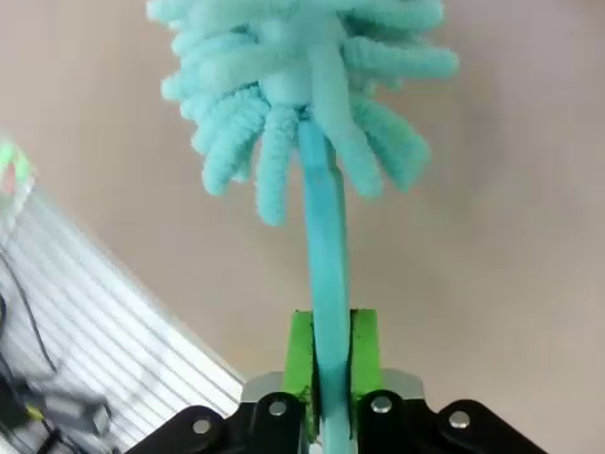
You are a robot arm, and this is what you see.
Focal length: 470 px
Query: What's the depth of the spot at pixel (516, 163) in this frame?
Options: 0.144 m | 0.413 m | 0.244 m
Result: 0.244 m
Query: Given the spot at pixel (132, 12) and the spot at pixel (43, 170), return the one farther from the camera.
Options: the spot at pixel (43, 170) | the spot at pixel (132, 12)
Result: the spot at pixel (43, 170)
Query: camera to the spot at pixel (403, 106) longer than camera to the spot at pixel (135, 274)?
Options: No | Yes
Result: No
Query: Tell me how far into the scene the spot at pixel (91, 184) sits, measured from the camera.
Options: 0.304 m | 0.619 m | 1.262 m | 2.572 m
Result: 0.304 m
Query: Estimate the camera's range to the spot at pixel (388, 66).
Options: 0.095 m | 0.047 m
Result: 0.095 m
